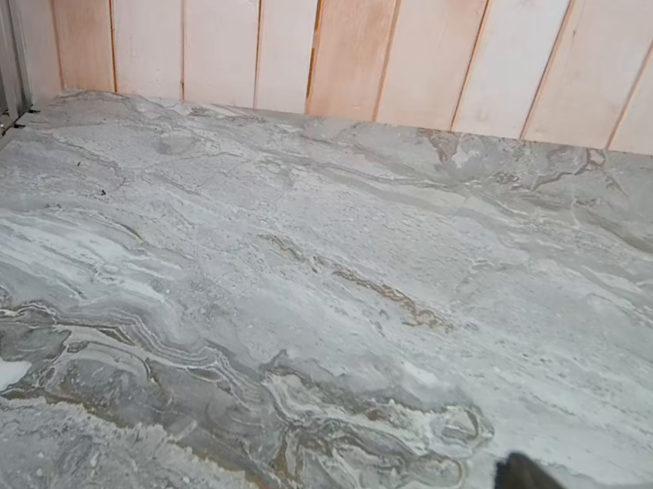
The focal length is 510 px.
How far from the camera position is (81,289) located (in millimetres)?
274

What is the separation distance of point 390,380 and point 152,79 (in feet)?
1.120

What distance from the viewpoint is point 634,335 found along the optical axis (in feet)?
1.062

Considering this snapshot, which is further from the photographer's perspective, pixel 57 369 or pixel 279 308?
pixel 279 308

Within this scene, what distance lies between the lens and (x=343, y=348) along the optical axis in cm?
27.7

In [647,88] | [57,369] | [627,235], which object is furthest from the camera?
[647,88]

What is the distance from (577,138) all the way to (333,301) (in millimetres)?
316

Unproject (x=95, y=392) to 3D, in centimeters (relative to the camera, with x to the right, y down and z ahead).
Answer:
(-10.7, 6.4, 23.1)

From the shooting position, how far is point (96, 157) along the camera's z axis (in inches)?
14.58

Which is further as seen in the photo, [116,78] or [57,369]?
[116,78]

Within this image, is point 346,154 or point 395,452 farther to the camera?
point 346,154

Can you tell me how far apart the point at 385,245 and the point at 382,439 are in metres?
0.131

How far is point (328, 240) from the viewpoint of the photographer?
0.341 m

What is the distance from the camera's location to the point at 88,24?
43.0 centimetres

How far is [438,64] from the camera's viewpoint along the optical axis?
45.8 cm

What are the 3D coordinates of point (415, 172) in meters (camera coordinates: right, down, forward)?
(0.066, -0.055, 0.422)

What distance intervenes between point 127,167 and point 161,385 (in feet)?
0.610

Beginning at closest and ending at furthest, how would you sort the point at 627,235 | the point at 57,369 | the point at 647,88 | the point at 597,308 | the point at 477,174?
the point at 57,369, the point at 597,308, the point at 627,235, the point at 477,174, the point at 647,88

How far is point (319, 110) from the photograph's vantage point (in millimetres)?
477

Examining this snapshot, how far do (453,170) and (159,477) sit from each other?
0.314m

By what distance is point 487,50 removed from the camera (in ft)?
1.488

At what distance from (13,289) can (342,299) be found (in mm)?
184

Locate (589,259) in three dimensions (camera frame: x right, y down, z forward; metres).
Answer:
(0.166, 0.006, 0.371)
